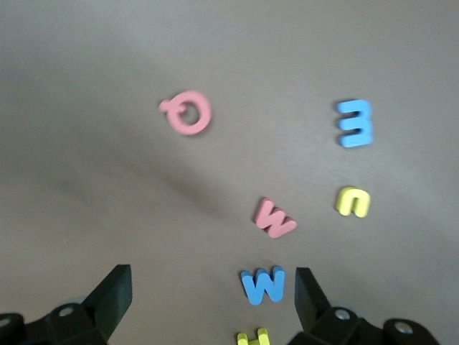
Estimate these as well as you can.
Quick one: gripper-relative move to the pink letter at 174,107, all three components in cm? Tell me briefly.
3.3 centimetres left, 10.9 centimetres up and 5.7 centimetres forward to reach the pink letter at 174,107.

Quick one: gripper-relative move to the red W-shaped letter at 270,218, all three components in cm? Tell me briefly.
4.2 centimetres right, 1.9 centimetres up and 7.3 centimetres forward to reach the red W-shaped letter at 270,218.

